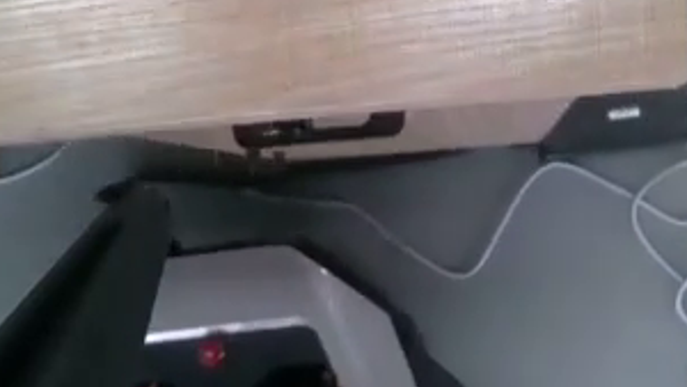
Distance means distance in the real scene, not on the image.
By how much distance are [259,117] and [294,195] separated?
0.763 metres

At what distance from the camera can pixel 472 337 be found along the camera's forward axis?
1101 mm

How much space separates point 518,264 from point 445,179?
166 millimetres

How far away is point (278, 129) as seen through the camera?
43.4 centimetres

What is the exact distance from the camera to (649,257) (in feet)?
3.488

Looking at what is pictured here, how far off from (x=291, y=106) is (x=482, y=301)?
31.03 inches

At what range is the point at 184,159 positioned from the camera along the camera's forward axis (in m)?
1.164

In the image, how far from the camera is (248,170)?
3.769 ft

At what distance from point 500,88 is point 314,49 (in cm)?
9.2

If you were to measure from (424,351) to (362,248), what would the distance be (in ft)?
0.600

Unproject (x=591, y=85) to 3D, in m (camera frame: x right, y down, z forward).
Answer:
(0.118, -0.051, 0.350)

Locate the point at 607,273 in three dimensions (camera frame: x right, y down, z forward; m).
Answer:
(0.391, 0.118, 1.072)

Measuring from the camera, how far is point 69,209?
119.3 cm

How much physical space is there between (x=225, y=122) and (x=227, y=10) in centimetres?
5.4

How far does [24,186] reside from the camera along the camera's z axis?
1.207 meters

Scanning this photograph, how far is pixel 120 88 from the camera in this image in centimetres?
38.9

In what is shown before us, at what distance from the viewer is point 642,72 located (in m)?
0.346

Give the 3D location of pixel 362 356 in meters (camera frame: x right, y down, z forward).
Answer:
(0.027, 0.208, 0.947)
